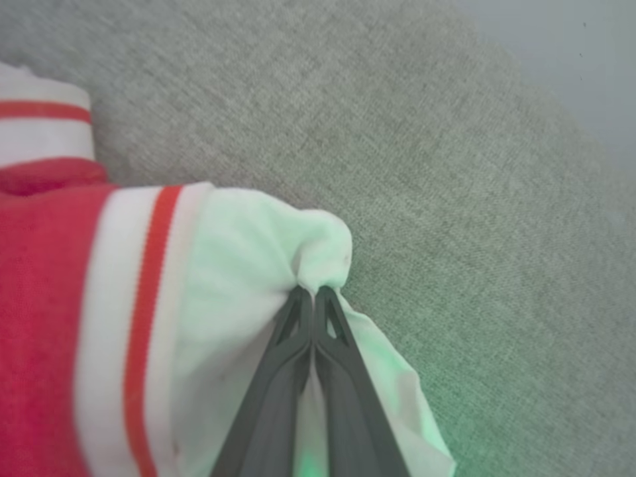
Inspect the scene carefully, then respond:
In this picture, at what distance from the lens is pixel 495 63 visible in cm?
12.9

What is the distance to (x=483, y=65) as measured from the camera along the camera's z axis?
128mm

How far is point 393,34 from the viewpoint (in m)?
0.12

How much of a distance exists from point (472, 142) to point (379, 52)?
0.05 m

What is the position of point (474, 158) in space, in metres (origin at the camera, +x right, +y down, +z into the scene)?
(0.060, -0.031, 0.126)

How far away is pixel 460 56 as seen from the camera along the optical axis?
0.13 m

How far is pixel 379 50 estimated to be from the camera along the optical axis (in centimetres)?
11.9

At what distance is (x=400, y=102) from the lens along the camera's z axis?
120 mm

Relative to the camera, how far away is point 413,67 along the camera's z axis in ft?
0.40

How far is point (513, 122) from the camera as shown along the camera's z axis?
130mm

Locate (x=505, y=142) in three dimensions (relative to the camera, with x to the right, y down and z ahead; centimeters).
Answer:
(7.3, -3.8, 12.9)

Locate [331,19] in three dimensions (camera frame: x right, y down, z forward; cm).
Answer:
(0.5, -7.9, 11.5)

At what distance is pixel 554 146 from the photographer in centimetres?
13.4
